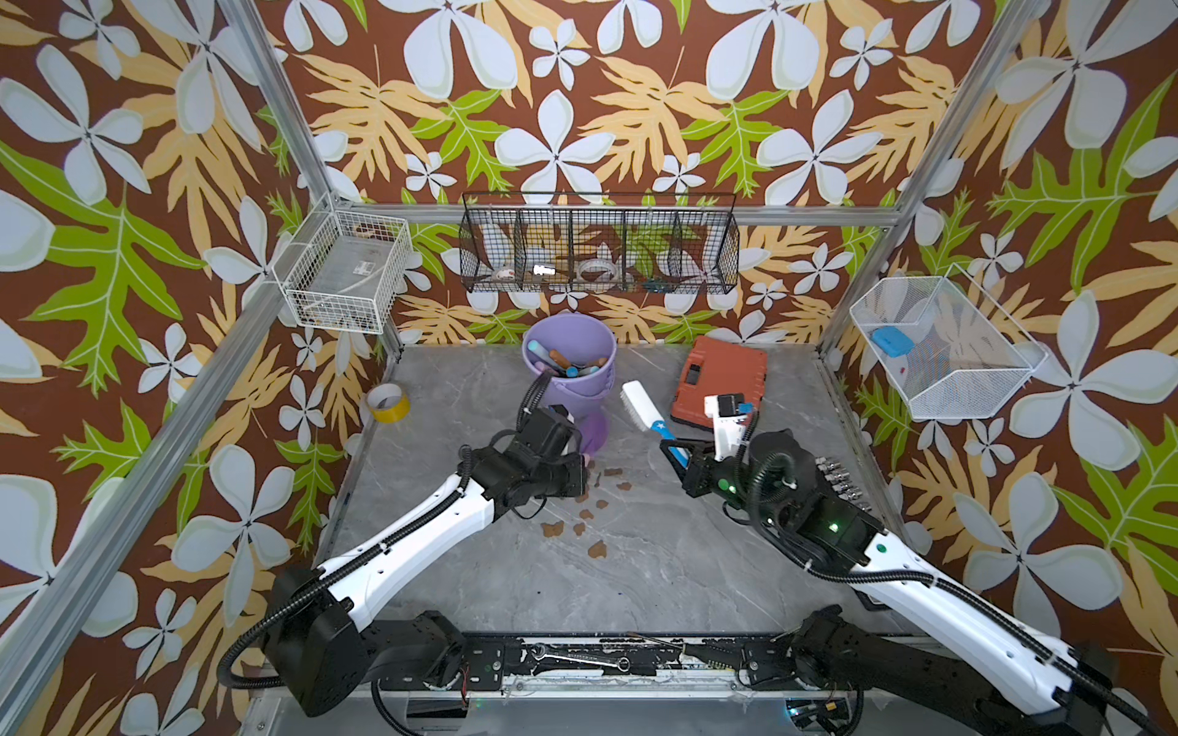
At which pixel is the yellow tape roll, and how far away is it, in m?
(387, 403), 1.113 m
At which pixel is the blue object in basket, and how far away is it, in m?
(892, 340), 0.868 m
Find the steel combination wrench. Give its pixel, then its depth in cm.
(538, 652), 77.2 cm
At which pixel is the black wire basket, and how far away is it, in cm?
(536, 241), 98.4 cm
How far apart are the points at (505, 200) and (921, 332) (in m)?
0.875
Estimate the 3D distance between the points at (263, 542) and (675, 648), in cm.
72.7
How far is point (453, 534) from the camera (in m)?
0.503
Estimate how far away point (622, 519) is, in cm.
92.6
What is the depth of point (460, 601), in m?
0.826
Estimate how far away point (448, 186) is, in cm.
90.9
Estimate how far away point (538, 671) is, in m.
0.755
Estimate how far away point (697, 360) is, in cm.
113.5
